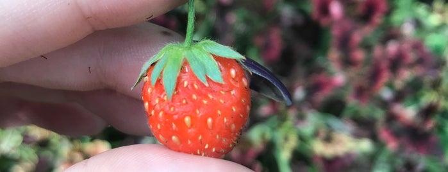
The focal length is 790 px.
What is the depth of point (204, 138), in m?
0.15
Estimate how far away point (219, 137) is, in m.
0.15
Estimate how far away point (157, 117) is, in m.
0.15
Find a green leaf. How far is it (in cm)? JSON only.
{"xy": [172, 72], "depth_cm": 14.7}
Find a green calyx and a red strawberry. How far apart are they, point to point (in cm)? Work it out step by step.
Green calyx: at (193, 59), depth ≈ 14.8 cm
Red strawberry: at (199, 109), depth ≈ 15.0 cm
Offset in the image plane ≈ 1.0 cm
Depth offset = 15.0 − 14.8 = 0.2 cm
Distance = √(offset in the image plane² + depth offset²) = √(1.0² + 0.2²) = 1.0 cm
